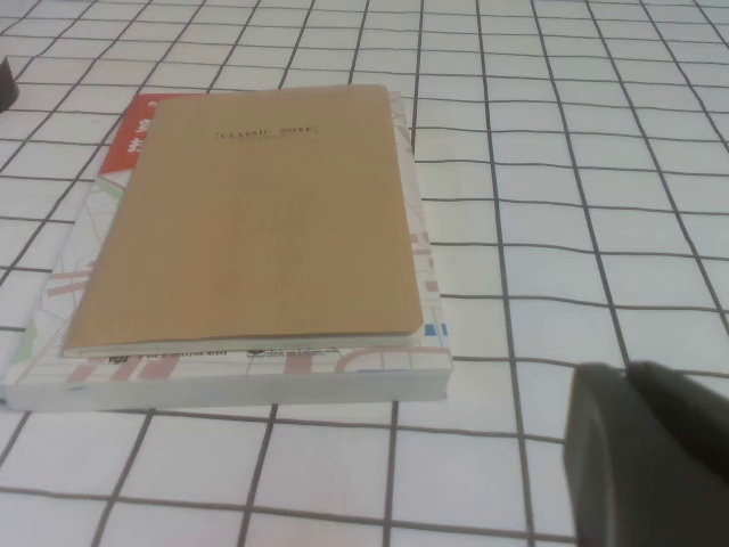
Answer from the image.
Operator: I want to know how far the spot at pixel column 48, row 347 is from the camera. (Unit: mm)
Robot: About 280 millimeters
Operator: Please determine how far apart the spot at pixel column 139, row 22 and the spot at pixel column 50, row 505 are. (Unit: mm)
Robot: About 469 millimeters
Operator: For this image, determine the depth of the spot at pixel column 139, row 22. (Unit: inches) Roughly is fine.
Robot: About 23 inches
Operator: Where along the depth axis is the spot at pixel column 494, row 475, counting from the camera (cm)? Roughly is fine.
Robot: About 25 centimeters
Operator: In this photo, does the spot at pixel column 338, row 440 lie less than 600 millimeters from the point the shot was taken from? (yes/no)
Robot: Yes
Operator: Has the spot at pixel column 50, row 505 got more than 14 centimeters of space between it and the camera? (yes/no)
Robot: Yes
